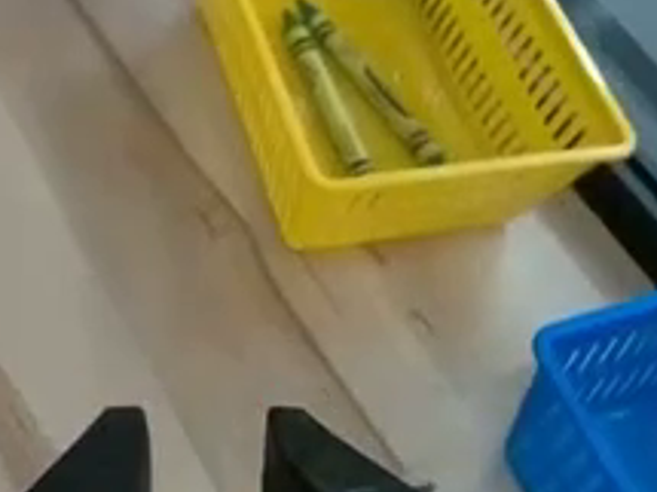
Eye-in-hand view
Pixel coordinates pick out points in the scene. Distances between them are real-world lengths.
dist the spot at (194, 362) to the spot at (145, 108): 11 centimeters
camera depth of the spot at (352, 478): 9 centimeters
the spot at (322, 401) camera depth: 32 centimeters
distance between the spot at (352, 478) and the spot at (13, 200): 27 centimeters
depth order the spot at (163, 319) vs the spot at (145, 108) - farther: the spot at (145, 108)
true distance the spot at (322, 401) to the spot at (25, 221): 12 centimeters
the spot at (25, 221) depth from viewpoint: 33 centimeters
the spot at (13, 200) depth: 33 centimeters
